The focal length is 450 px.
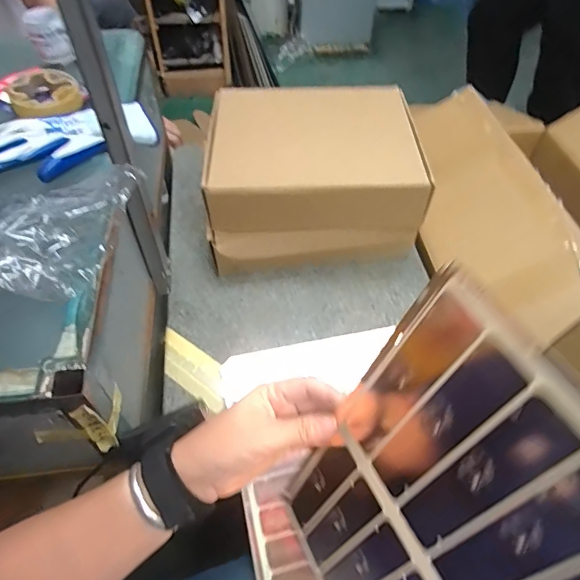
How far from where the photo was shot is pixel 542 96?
1151mm

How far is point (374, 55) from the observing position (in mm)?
2324

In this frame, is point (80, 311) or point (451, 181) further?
point (451, 181)

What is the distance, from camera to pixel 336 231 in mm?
678

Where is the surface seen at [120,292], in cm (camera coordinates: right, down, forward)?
(-18.3, 0.2, 48.2)

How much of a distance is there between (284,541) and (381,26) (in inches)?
105.15

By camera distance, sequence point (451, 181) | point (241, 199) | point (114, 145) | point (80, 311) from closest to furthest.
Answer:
point (80, 311) < point (114, 145) < point (241, 199) < point (451, 181)

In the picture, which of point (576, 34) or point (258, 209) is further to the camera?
point (576, 34)

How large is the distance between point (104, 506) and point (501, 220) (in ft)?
2.17

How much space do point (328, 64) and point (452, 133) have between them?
5.452 ft

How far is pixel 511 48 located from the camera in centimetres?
128.3

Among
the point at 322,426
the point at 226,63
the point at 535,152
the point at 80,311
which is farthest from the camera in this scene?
the point at 226,63

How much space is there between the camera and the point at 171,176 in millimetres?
866

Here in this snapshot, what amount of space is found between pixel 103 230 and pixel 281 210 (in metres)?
0.31

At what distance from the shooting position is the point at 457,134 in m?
0.80

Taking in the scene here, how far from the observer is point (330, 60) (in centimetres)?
224.5

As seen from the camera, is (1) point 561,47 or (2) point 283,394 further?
(1) point 561,47

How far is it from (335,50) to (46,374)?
92.31 inches

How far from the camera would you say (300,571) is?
1.541 ft

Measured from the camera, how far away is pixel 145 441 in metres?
0.36

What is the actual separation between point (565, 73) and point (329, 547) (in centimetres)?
122.1

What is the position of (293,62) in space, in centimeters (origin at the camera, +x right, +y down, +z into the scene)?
(1.6, -110.9, 218.1)

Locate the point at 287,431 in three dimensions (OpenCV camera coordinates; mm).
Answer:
(-2, 104, 328)
